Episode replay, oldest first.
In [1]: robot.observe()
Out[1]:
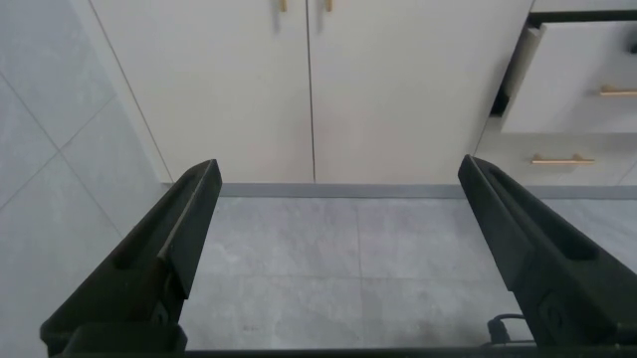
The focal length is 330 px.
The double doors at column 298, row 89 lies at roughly 69.5 cm from the camera.
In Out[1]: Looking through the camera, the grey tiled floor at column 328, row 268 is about 82.9 cm away.
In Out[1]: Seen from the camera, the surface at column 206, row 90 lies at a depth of 70.2 cm.
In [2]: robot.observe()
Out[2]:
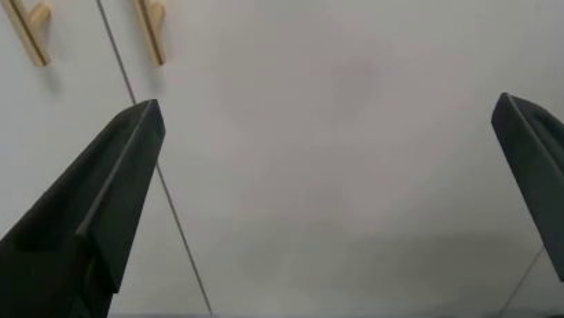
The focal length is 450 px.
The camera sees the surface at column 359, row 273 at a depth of 52.0 cm.
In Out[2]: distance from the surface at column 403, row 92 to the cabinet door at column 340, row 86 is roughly 4.5 cm
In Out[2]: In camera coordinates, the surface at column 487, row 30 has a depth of 26.8 cm.
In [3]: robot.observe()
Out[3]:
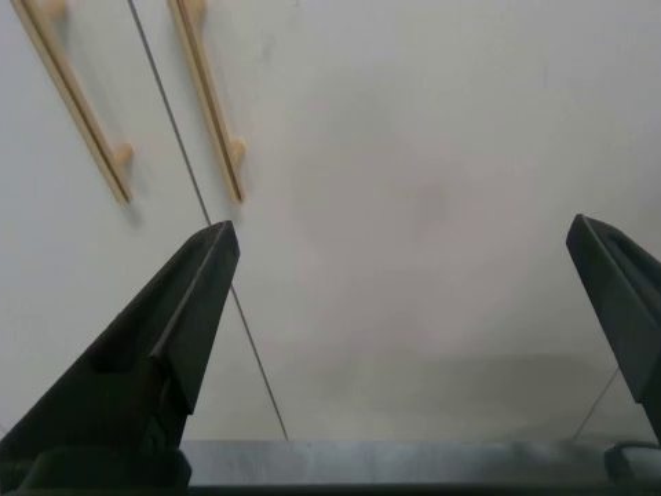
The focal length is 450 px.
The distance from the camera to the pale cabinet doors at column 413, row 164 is 28.0 cm.
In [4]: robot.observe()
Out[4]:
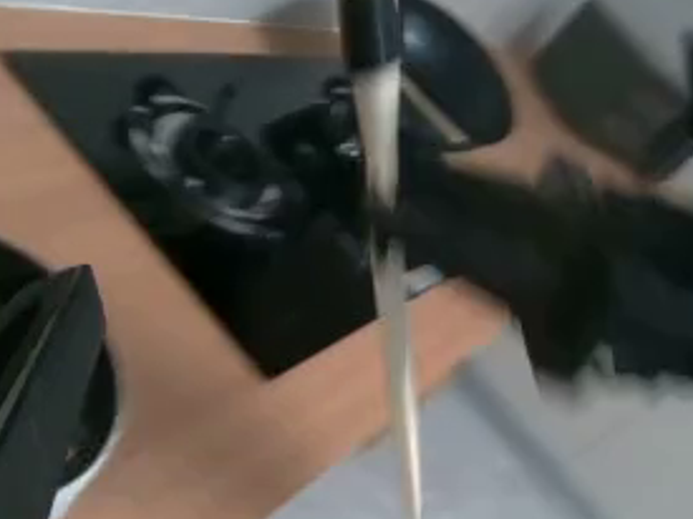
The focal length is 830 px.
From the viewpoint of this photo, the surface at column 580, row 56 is 175.3 cm away.
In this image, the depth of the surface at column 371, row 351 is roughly 84.8 cm.
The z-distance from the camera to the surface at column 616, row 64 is 170.6 cm.
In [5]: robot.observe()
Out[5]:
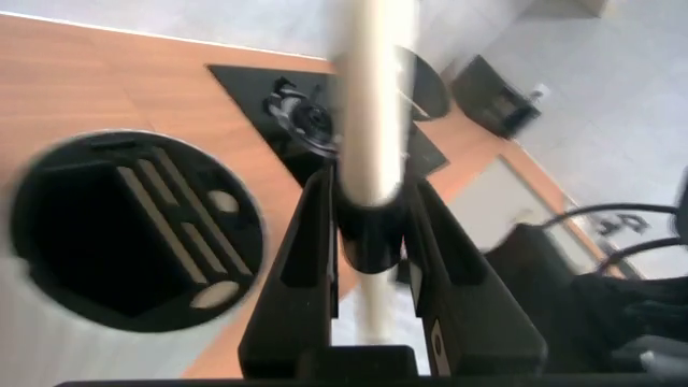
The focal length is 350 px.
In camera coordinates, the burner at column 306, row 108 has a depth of 75.7 cm.
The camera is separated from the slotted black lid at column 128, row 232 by 18.2 cm.
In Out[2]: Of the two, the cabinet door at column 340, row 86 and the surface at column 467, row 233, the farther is the surface at column 467, row 233.
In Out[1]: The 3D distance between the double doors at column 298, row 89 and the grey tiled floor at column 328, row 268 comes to 45.0 cm.
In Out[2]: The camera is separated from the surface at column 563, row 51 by 27.8 cm.
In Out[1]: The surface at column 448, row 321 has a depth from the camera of 73.0 cm.
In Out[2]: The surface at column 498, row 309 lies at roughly 59.7 cm from the camera.
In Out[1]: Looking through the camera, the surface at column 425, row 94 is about 69.6 cm away.
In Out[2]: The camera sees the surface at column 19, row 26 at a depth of 26.8 cm.
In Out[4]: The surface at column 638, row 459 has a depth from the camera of 211.3 cm.
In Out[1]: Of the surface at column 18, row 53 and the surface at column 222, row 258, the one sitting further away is the surface at column 222, row 258.
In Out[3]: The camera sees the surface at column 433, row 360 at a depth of 44.6 cm.
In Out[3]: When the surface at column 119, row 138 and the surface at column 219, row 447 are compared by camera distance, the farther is the surface at column 219, row 447.
